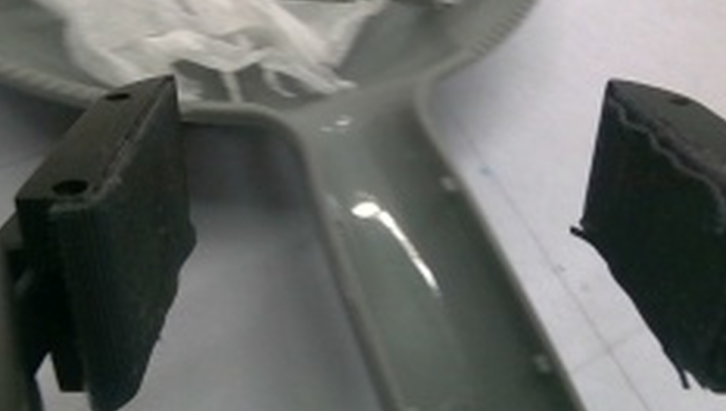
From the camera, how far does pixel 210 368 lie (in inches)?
5.12

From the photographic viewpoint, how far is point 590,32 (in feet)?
0.639

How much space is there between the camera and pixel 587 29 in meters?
0.195

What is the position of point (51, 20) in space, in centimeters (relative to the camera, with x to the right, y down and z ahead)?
(-6.7, -4.0, 14.3)

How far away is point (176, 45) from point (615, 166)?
3.56 inches

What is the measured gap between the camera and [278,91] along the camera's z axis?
15.0 cm

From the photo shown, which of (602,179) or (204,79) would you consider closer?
(602,179)

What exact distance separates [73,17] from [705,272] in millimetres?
125

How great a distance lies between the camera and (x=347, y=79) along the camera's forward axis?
0.513 feet

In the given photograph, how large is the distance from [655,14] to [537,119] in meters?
0.064

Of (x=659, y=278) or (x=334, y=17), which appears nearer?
(x=659, y=278)

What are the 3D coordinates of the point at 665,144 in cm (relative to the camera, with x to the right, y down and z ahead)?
(3.9, -0.8, 8.8)

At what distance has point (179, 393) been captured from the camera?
0.127 meters

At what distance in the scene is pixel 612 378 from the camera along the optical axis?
0.491 feet

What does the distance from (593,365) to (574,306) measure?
1.3cm

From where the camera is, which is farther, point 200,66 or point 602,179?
point 200,66

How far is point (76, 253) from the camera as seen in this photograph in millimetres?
76

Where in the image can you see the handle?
(422, 316)
